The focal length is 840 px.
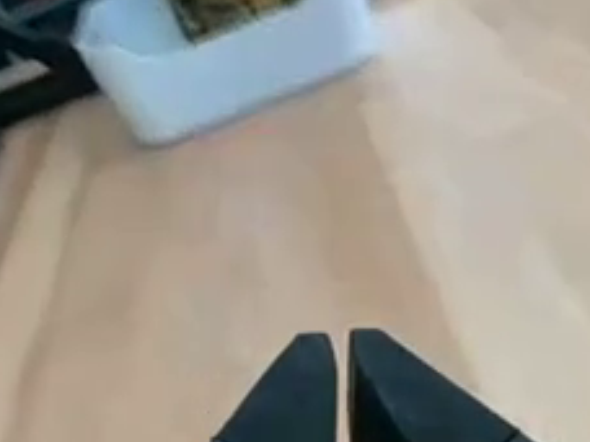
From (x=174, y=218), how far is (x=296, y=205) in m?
0.08

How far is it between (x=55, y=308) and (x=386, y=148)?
197 mm

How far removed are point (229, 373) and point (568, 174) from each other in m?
0.17

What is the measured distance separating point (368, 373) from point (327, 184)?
14.14 inches

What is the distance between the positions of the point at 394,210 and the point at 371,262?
0.136ft

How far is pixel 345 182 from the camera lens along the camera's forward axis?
1.460 ft

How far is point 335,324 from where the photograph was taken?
0.35 m

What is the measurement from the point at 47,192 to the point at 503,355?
0.38m

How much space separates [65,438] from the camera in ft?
1.13

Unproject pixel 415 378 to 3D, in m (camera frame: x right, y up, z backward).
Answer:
(0.013, -0.017, -0.090)

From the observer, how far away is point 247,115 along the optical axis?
56.8 cm

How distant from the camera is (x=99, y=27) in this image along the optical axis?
627mm

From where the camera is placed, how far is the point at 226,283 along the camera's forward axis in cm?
40.2

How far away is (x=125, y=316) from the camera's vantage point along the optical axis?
0.41m

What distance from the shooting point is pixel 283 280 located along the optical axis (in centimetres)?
38.8

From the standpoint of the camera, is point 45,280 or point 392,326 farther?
point 45,280

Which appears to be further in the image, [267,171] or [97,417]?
[267,171]

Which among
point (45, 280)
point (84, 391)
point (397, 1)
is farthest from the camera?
point (397, 1)

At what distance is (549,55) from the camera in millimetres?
488

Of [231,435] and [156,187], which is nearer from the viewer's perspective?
[231,435]

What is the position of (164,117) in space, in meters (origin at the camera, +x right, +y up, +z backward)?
(-0.088, 0.069, -0.559)

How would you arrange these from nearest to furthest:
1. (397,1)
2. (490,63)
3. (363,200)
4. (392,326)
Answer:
(392,326), (363,200), (490,63), (397,1)

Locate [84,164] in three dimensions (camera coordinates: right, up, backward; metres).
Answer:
(-0.152, 0.041, -0.598)
